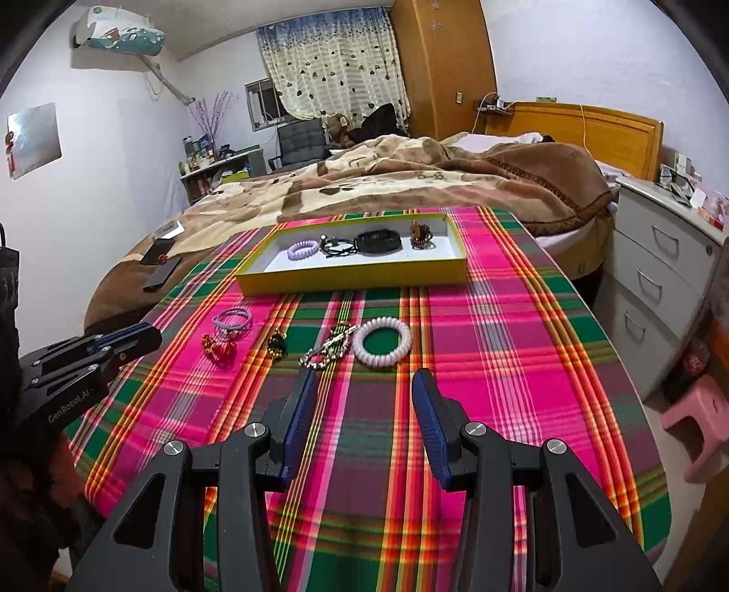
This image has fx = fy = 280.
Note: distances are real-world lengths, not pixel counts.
Prompt: Determine the distance from the point at (220, 318) to the point at (485, 109). No need to be exact. Spell it out.
Response: two hundred eleven centimetres

Prompt: Depth estimate for the point at (546, 199), please. No need to be exact. Spell it out.
Response: sixty-four centimetres

Prompt: Tell me which of the point at (270, 218) and the point at (485, 109) is more distant from the lens.
Response: the point at (485, 109)

